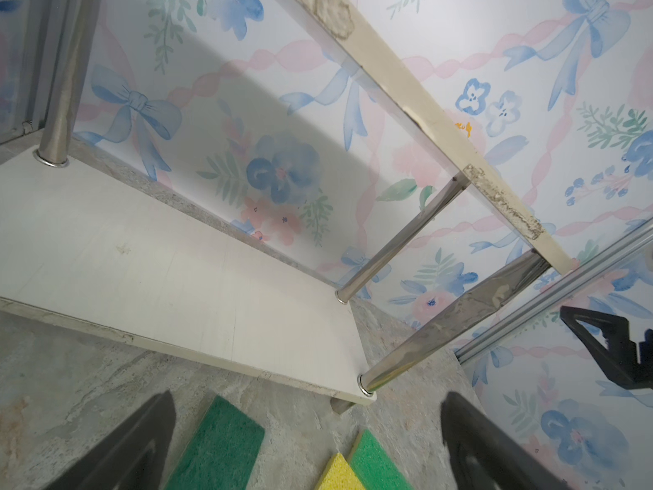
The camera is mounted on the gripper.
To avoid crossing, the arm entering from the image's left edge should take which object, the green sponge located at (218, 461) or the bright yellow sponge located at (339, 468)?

the green sponge

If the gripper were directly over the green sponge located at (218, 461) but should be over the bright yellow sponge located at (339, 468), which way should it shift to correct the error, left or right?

right

